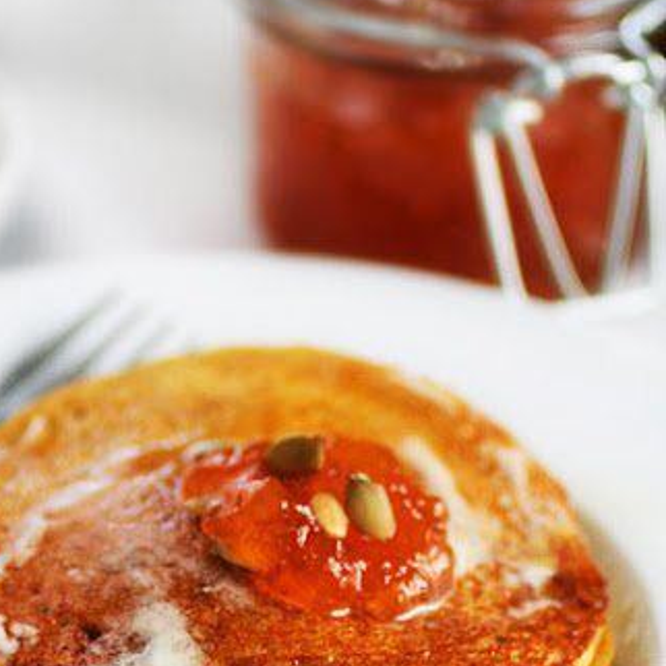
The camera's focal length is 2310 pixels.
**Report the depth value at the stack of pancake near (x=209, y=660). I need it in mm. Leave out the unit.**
395

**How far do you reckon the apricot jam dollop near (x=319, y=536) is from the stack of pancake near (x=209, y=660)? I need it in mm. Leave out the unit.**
32

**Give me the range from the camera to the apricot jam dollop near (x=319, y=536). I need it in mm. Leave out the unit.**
410

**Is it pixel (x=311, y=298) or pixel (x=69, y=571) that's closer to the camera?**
pixel (x=69, y=571)

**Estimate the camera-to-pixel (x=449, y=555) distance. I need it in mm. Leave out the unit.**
422

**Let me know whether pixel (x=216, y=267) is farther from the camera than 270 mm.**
Yes.

